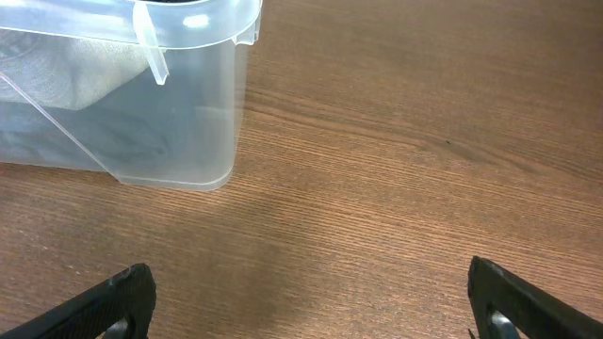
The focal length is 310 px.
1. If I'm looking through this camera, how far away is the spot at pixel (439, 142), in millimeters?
Roughly 262mm
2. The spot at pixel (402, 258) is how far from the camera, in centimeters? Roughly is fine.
Roughly 20cm
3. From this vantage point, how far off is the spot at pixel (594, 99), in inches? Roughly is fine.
Roughly 13in
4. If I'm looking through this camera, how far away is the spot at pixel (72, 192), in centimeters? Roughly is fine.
Roughly 20cm
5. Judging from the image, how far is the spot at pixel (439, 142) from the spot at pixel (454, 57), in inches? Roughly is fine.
Roughly 5in
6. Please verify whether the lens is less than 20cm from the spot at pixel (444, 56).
No
